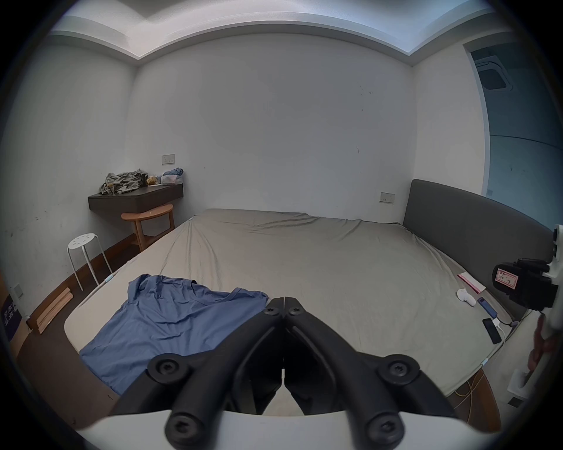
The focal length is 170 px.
At what distance from the camera does the spot at (349, 174) appear? Round it.
1.4 meters.
i need the depth for the spot at (304, 181)
Round it.
1.4 meters.
I want to know how far the spot at (205, 187) is from the camera. Round it.
1.4 meters.
Which is nearer to us in this shot, the spot at (361, 331) or the spot at (372, 153)?
The spot at (361, 331).
Need depth of the spot at (369, 333) from the camera. Round it.
0.4 meters.
Please report the distance between the lens and the spot at (274, 144). Round it.
1.3 meters.
What's the length of the vector from the spot at (274, 144) to the spot at (349, 174)? Round it.
0.7 meters.
